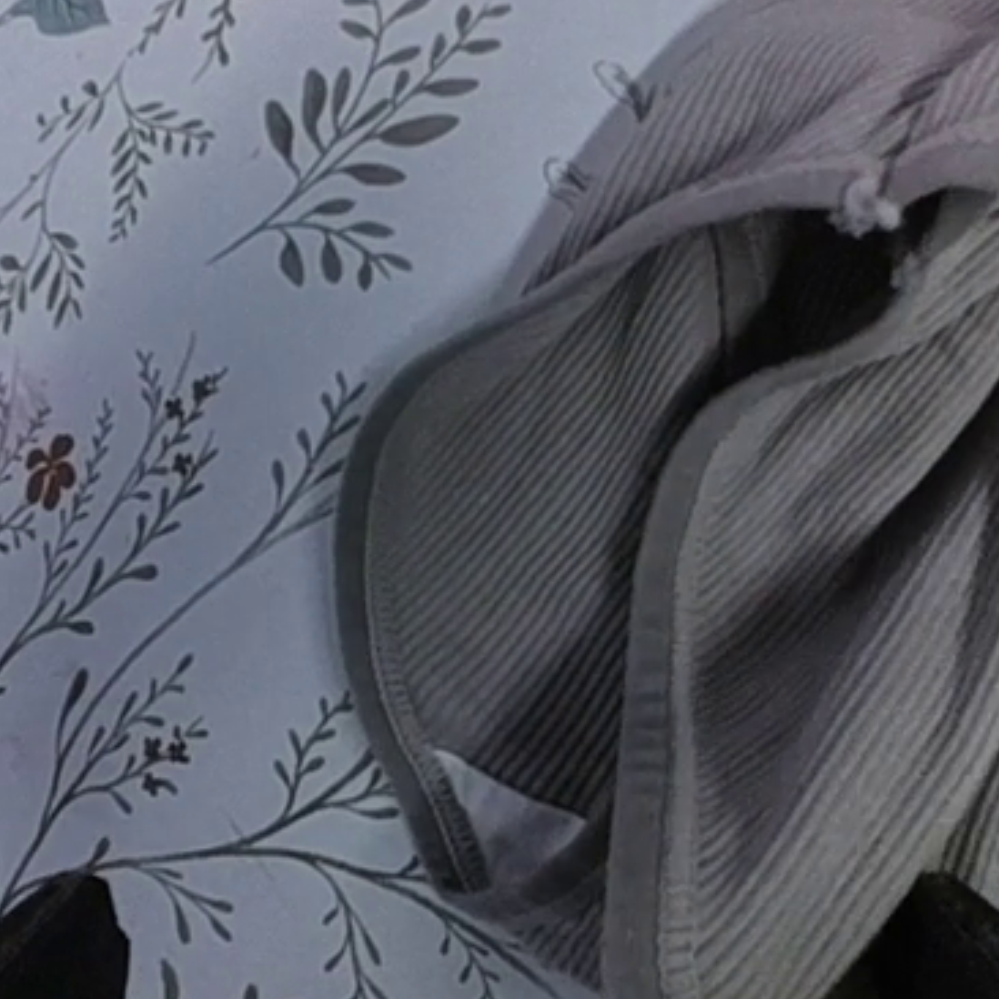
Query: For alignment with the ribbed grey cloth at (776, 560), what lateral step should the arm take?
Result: 3.2 cm to the right.
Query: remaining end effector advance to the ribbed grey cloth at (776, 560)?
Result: 2.8 cm.
